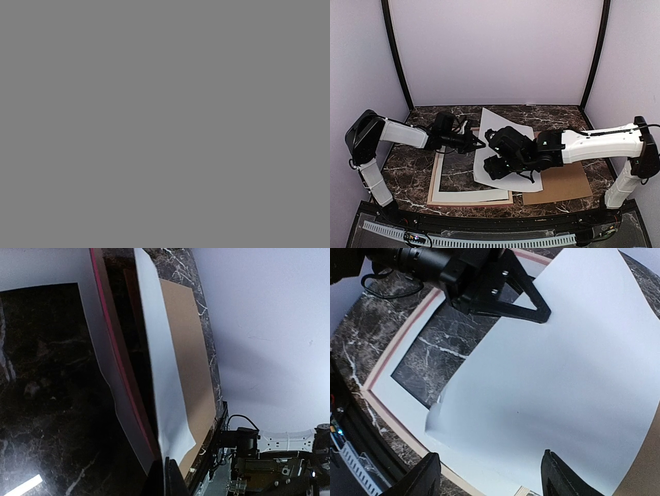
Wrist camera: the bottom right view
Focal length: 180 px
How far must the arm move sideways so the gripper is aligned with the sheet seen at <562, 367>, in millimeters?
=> 71mm right
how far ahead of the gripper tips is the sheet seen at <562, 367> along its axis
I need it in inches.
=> 3.6in
